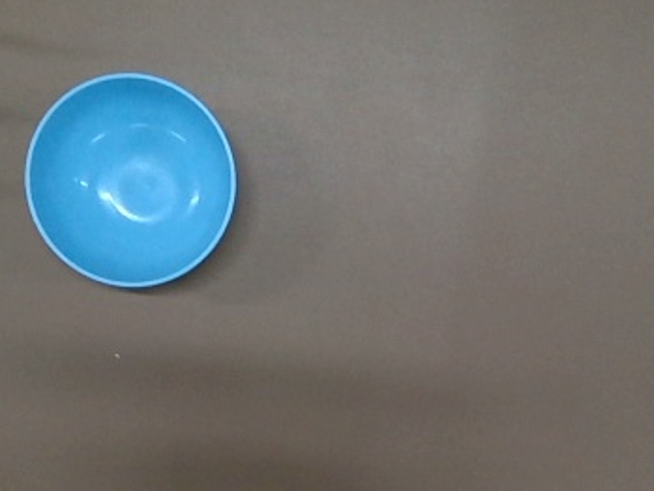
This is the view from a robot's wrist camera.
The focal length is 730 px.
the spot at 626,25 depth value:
528mm
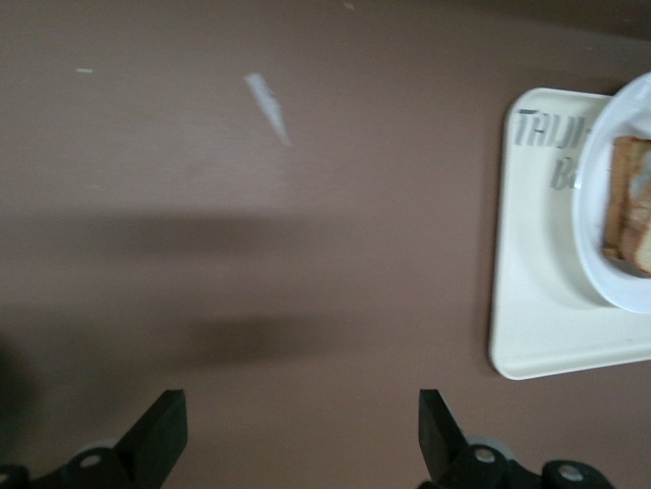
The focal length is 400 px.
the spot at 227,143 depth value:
275mm
